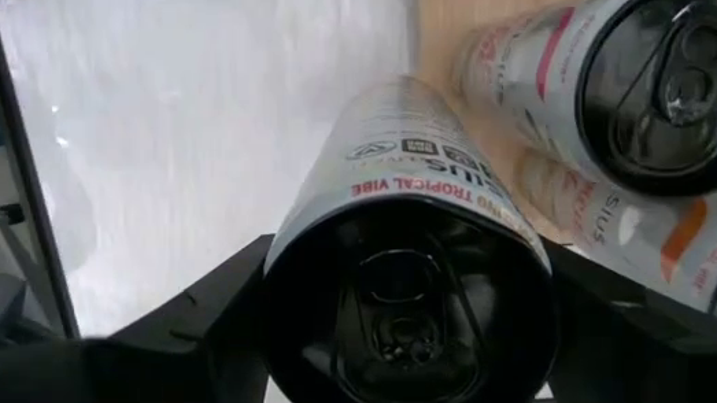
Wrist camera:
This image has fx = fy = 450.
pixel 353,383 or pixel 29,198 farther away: Pixel 29,198
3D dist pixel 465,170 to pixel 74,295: 357 millimeters
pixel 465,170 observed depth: 92 millimeters
